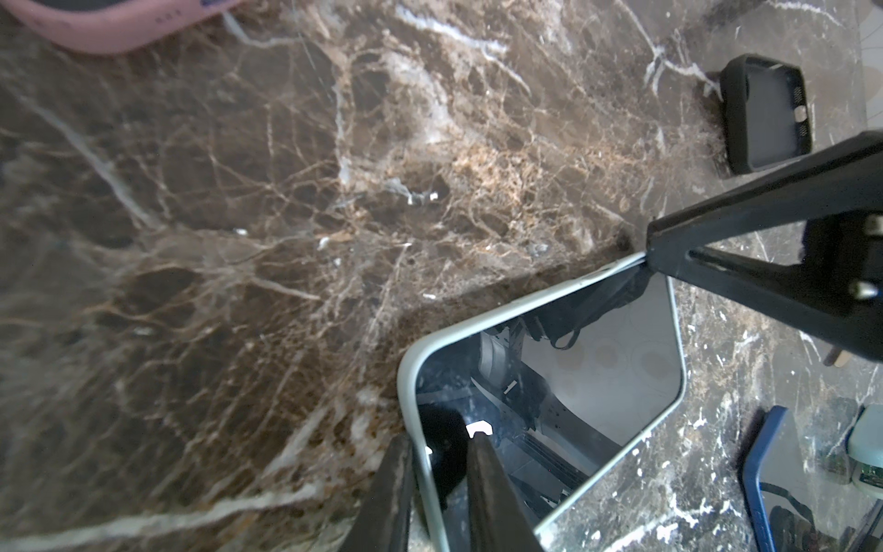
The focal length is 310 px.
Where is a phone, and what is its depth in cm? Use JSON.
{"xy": [559, 374], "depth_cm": 11.8}
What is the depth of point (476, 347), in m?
0.099
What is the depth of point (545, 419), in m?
0.113
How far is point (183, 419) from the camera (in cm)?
7.4
